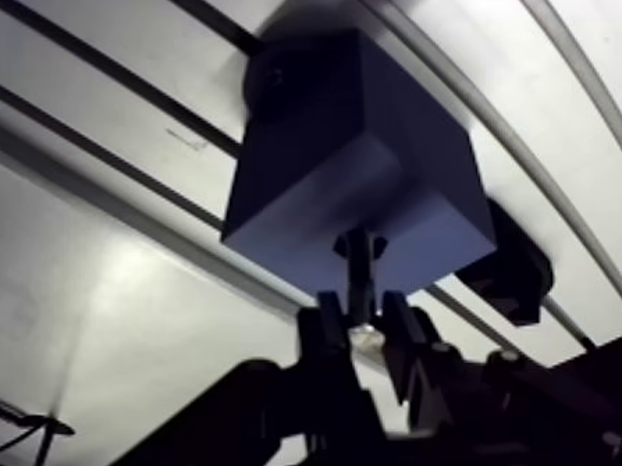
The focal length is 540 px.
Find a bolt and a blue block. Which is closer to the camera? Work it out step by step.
Bolt: pixel (361, 278), depth ≈ 18.0 cm
Blue block: pixel (355, 148), depth ≈ 15.9 cm
Comparison: 15.9 < 18.0
Closer: blue block
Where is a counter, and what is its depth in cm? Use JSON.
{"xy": [67, 271], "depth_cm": 33.0}
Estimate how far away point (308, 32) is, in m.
0.202
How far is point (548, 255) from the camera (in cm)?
28.7
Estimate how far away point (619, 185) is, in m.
0.237
